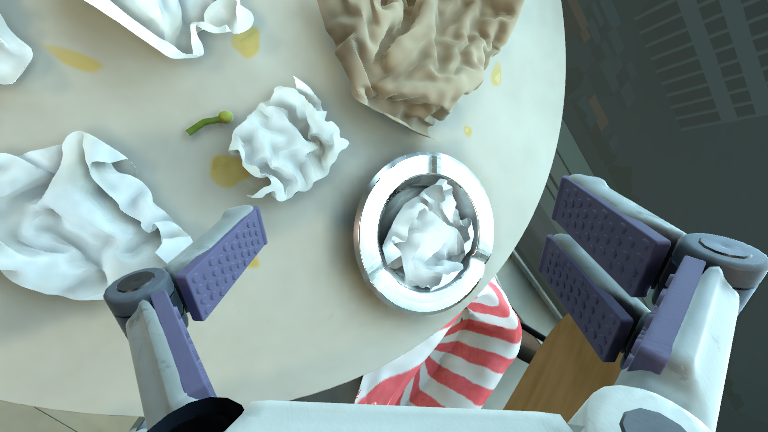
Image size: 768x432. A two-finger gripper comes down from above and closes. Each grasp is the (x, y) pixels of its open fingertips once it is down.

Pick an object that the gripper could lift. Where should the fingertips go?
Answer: [[224, 112], [341, 177]]

